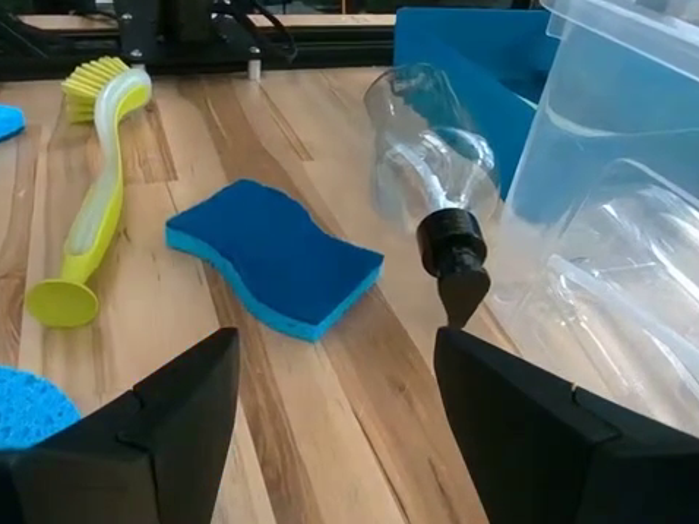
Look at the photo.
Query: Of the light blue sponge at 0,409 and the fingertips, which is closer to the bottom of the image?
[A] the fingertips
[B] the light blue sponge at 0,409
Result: B
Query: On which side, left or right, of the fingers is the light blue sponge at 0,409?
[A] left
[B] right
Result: A
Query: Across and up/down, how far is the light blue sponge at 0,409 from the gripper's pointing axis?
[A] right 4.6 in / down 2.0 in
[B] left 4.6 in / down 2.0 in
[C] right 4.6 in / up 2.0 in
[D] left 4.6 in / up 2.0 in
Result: B
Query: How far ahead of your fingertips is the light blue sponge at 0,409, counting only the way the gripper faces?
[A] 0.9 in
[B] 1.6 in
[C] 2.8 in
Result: B
